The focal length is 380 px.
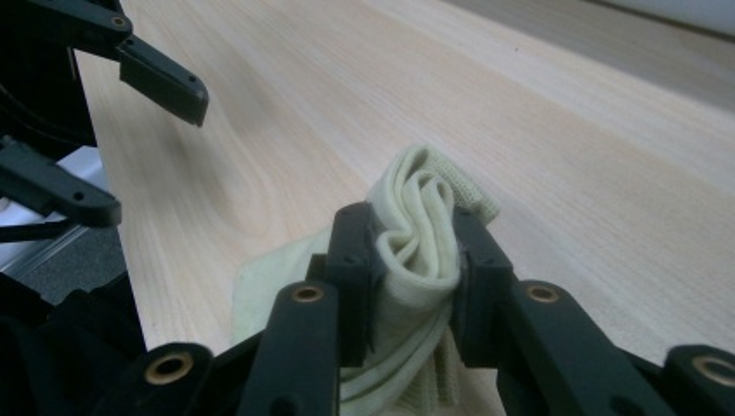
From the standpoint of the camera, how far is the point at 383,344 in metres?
0.082

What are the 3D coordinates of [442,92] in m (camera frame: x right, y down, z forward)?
(0.036, -0.054, 0.176)

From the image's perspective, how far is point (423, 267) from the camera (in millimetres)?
80

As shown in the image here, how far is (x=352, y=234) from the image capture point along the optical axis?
0.274 feet

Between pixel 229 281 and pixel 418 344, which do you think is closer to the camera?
pixel 418 344

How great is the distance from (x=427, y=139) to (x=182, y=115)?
0.116 metres

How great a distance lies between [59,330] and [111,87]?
0.185m

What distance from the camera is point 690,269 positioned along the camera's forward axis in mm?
109

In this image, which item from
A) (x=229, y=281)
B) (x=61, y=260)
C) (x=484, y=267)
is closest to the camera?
(x=484, y=267)

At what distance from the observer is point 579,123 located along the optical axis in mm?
145

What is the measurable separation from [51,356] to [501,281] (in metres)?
0.305

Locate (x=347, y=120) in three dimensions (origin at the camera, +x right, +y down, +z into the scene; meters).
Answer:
(-0.009, -0.043, 0.185)

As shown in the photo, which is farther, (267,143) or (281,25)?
(281,25)

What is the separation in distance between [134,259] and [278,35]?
0.534 ft

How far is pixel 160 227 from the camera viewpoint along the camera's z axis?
0.185 m

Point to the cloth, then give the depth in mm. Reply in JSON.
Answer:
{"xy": [416, 227], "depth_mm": 88}

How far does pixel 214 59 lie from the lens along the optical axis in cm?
25.5

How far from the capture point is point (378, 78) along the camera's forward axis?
0.638ft
